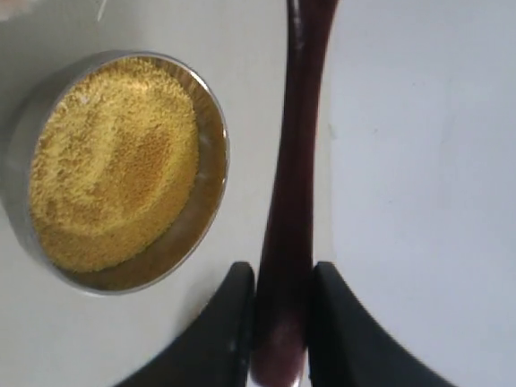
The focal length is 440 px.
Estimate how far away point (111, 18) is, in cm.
28.0
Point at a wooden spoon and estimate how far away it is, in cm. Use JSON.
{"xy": [281, 303], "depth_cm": 10.5}
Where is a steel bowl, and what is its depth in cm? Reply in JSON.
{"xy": [166, 253], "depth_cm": 29.2}
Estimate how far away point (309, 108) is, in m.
0.109
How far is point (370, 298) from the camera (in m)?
0.654
